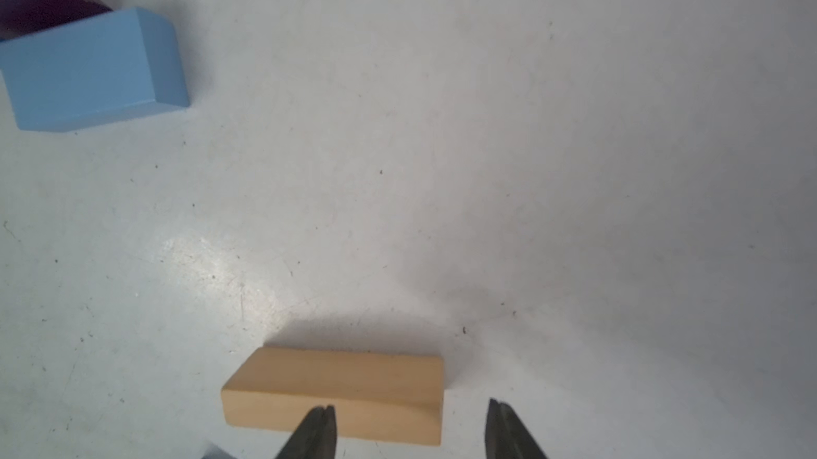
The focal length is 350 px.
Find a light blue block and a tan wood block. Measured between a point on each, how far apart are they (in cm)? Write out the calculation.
Light blue block: at (96, 71), depth ≈ 11.4 cm
Tan wood block: at (381, 390), depth ≈ 11.7 cm
Offset in the image plane ≈ 13.5 cm
Depth offset = 11.7 - 11.4 = 0.3 cm
Straight-line distance = √(offset in the image plane² + depth offset²) = √(13.5² + 0.3²) = 13.5 cm
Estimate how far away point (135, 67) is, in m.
0.11
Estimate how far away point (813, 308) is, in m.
0.11
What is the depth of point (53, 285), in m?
0.15
